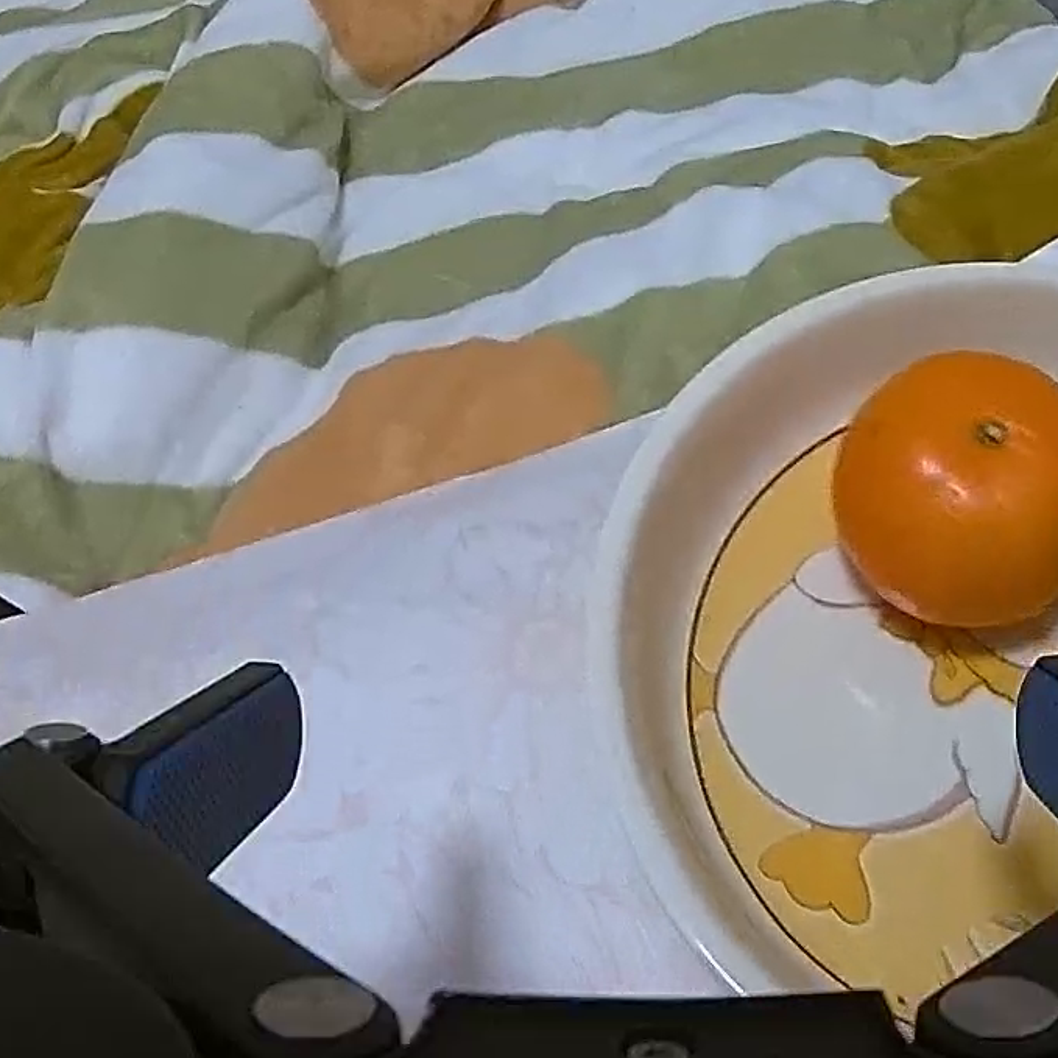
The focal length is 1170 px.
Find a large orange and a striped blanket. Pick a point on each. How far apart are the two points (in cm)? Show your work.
Large orange: pixel (966, 474), depth ≈ 22.0 cm
Striped blanket: pixel (66, 228), depth ≈ 55.5 cm
Difference in the image plane ≈ 38.9 cm
Depth difference = 55.5 - 22.0 = 33.5 cm
Straight-line distance = √(difference in the image plane² + depth difference²) = √(38.9² + 33.5²) = 51.3 cm
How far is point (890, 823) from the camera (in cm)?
21.6
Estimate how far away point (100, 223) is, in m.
0.532
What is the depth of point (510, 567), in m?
0.262
